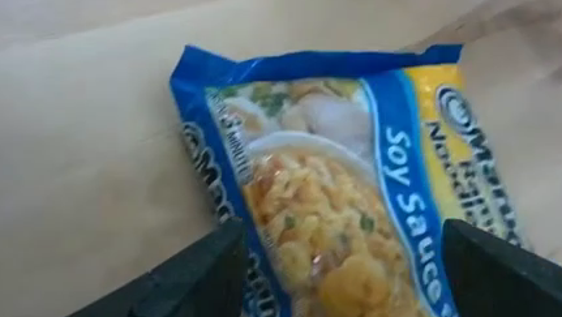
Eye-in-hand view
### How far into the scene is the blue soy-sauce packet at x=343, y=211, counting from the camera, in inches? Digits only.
4.5

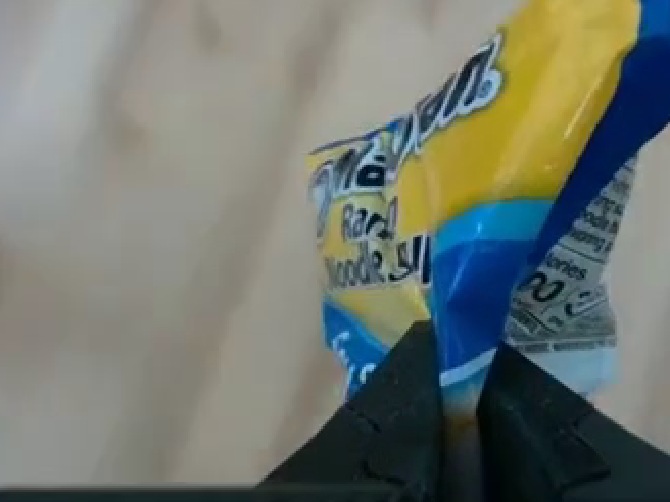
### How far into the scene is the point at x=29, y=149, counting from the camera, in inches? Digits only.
16.3

